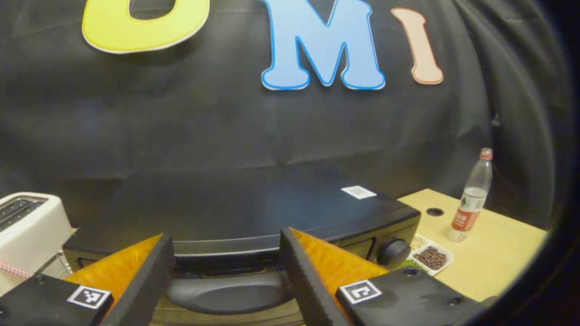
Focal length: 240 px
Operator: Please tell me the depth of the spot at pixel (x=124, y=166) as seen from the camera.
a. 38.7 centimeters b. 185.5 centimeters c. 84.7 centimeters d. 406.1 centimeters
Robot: a
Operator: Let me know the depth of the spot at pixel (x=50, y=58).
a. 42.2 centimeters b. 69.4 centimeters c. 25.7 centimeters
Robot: c
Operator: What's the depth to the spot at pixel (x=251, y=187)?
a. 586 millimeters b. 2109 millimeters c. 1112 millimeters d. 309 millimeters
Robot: d
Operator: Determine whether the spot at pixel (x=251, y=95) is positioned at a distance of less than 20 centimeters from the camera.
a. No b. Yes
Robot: a
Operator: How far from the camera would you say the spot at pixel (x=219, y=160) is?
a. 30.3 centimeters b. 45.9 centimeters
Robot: b
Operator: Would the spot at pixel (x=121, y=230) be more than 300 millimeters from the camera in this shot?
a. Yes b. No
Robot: b
